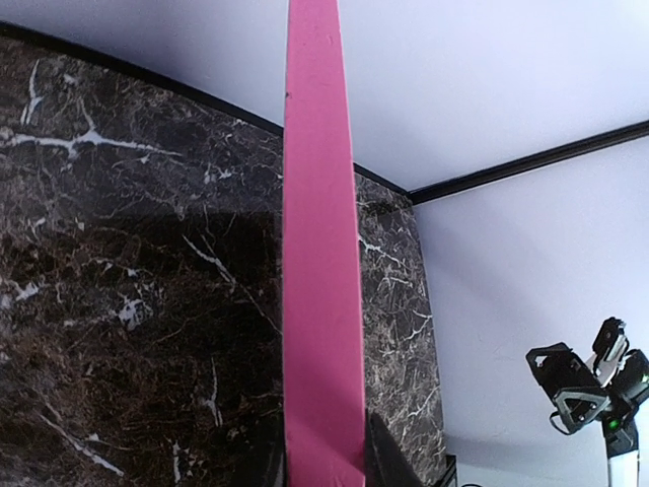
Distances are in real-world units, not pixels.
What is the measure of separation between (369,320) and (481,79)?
16.71 inches

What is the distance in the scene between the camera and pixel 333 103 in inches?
3.94

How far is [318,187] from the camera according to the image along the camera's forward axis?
0.092 m

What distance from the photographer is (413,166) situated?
2.466 ft

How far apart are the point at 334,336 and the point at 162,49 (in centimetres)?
36.5

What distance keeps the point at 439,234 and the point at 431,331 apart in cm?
26.2

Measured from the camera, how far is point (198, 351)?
309mm

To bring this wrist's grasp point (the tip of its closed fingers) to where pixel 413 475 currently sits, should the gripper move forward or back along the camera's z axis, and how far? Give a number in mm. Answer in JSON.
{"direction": "back", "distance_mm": 33}

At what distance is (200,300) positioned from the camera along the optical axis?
32.6cm

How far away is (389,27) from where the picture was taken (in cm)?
33.8

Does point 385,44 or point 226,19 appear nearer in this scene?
point 226,19

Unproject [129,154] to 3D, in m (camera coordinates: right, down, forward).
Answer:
(-0.178, -0.086, 0.293)

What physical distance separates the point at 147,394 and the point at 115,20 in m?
0.351

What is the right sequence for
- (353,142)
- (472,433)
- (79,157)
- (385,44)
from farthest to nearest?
(472,433), (353,142), (385,44), (79,157)

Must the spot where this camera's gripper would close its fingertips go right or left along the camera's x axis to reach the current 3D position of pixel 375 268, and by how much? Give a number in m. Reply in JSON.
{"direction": "right", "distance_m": 0.106}

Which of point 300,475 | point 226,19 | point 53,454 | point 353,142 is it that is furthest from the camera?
point 353,142

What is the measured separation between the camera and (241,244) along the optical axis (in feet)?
1.270

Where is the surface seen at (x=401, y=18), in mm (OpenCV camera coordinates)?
(95, -251, 323)

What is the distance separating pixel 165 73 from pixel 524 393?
955 millimetres

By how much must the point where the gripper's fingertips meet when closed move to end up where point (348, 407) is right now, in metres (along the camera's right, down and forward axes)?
(0.005, -0.015, -0.015)

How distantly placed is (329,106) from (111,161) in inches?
10.37

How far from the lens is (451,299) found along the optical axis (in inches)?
33.30

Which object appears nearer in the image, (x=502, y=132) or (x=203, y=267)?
(x=203, y=267)

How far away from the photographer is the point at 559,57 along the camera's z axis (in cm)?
37.6

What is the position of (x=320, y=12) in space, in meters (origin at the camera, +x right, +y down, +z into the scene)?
(0.002, -0.088, 0.112)

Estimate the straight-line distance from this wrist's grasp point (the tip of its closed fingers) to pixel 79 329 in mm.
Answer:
231

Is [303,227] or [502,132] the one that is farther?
[502,132]
